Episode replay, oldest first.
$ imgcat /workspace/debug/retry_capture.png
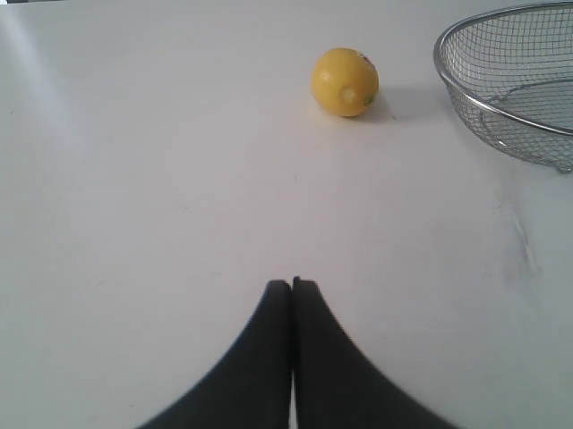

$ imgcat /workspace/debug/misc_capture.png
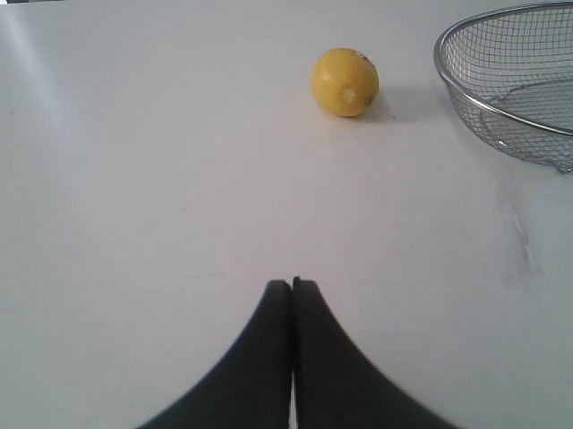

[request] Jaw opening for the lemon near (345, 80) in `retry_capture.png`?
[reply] About 5.7 centimetres, judging by the image.
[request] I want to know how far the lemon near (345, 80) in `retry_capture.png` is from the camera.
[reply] 36.2 centimetres from the camera.
